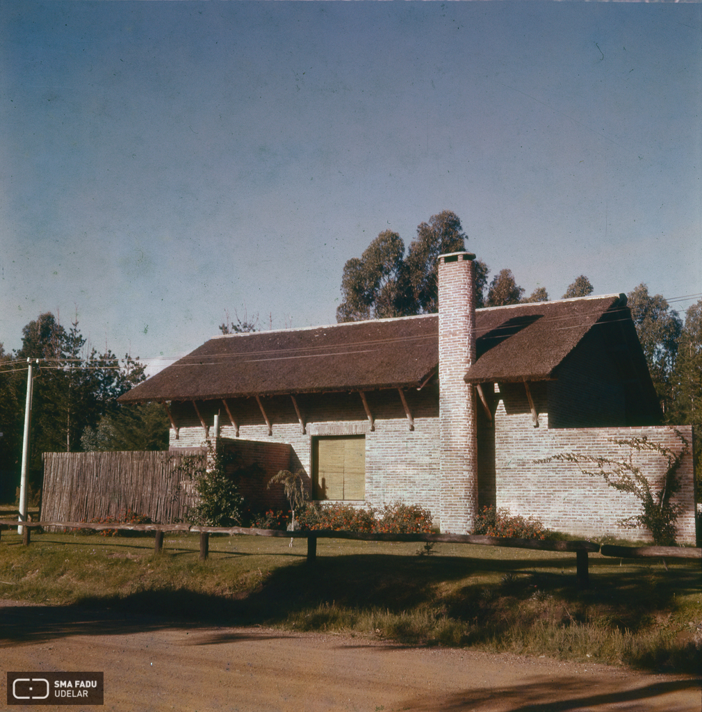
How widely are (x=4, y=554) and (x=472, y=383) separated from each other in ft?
37.3

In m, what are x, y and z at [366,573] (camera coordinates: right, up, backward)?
(0.25, -3.50, -11.16)

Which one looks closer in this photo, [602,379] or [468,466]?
[468,466]

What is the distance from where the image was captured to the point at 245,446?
18.9 metres

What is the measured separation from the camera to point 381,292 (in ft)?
141

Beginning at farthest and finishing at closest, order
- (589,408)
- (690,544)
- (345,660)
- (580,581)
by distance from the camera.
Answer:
(589,408) → (690,544) → (580,581) → (345,660)

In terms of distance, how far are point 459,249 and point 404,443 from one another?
2445 centimetres

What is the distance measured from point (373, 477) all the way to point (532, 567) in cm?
832

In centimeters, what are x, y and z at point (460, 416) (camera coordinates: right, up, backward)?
(269, -148, -1703)

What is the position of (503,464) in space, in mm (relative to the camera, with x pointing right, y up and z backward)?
(3812, -2718, -17328)

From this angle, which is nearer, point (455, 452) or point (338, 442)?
point (455, 452)

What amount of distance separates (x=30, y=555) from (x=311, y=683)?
33.9 feet

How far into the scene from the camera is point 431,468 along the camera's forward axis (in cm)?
1850

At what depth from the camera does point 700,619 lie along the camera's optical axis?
326 inches

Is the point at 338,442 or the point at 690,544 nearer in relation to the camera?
the point at 690,544

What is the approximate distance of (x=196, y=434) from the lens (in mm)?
22312

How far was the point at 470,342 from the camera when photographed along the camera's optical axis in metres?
17.6

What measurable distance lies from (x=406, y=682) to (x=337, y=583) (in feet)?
13.6

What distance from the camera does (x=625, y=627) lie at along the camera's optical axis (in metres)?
8.46

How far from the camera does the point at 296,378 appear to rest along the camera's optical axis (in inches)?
806

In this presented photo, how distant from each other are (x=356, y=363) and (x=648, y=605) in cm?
1232

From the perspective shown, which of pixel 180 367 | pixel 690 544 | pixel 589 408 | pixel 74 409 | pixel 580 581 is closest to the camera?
pixel 580 581

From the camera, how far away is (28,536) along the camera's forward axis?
1574cm
